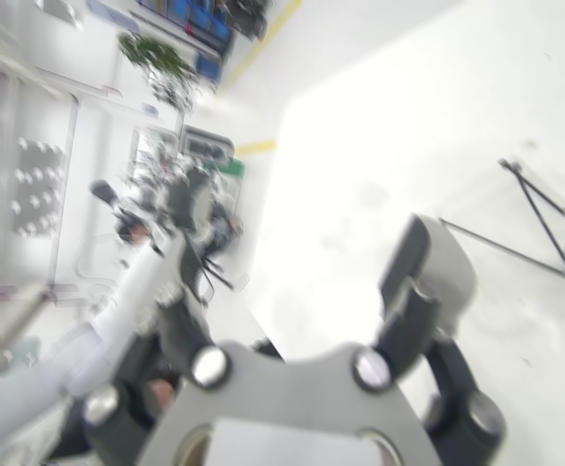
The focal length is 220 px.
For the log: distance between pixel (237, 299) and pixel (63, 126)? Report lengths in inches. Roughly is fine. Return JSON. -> {"result_in": 263}
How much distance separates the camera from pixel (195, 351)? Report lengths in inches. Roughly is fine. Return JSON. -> {"result_in": 3}
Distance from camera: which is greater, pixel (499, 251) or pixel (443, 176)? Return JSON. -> {"result": "pixel (443, 176)"}
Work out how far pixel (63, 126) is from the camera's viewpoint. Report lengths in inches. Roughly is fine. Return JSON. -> {"result_in": 213}
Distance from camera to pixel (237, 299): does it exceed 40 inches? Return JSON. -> {"result": true}
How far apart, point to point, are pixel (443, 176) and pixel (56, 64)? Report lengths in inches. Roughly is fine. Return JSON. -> {"result_in": 311}
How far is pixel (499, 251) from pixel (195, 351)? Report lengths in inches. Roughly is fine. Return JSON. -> {"result_in": 10}
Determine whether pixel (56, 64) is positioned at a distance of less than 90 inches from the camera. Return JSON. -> {"result": false}
